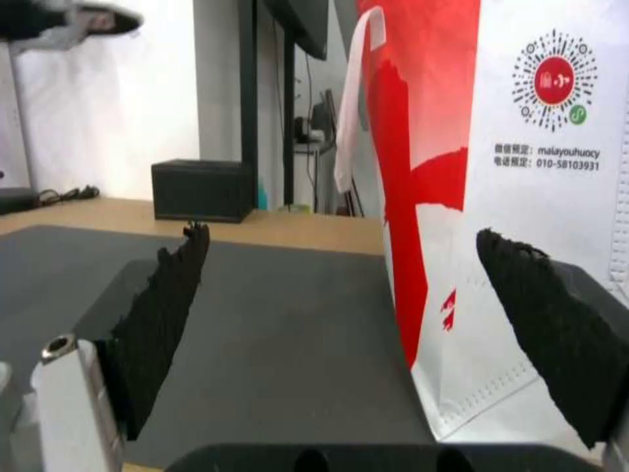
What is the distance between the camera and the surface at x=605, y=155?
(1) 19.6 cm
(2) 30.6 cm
1
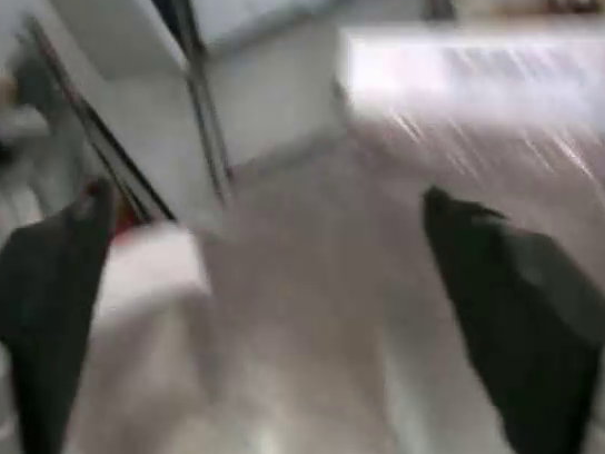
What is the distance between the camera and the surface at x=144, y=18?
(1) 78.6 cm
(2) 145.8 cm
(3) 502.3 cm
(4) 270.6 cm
2
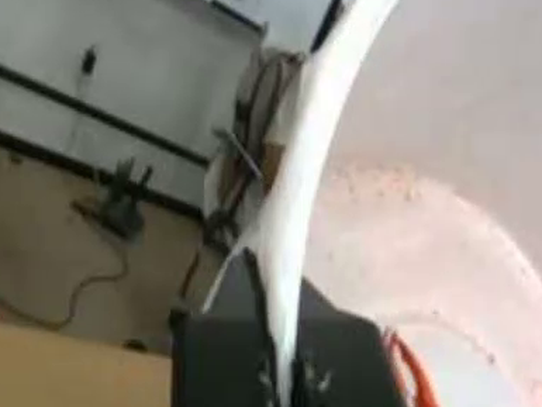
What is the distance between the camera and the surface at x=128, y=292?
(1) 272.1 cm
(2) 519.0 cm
1
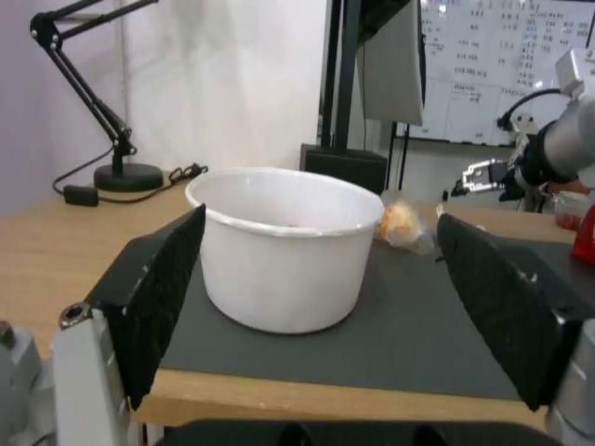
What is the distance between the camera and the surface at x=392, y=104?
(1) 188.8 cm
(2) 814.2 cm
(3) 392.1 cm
1
